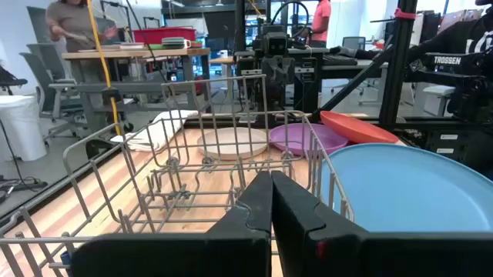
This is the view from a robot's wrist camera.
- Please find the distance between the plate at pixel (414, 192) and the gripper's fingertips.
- Roughly 17 in
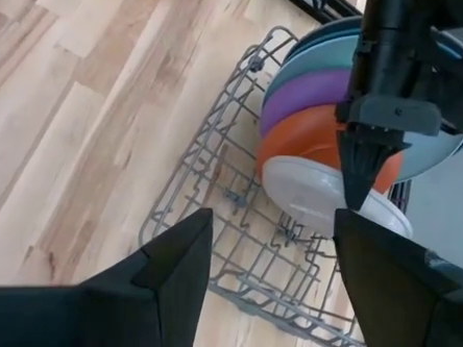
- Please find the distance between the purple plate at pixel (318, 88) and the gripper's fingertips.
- Roughly 12 in
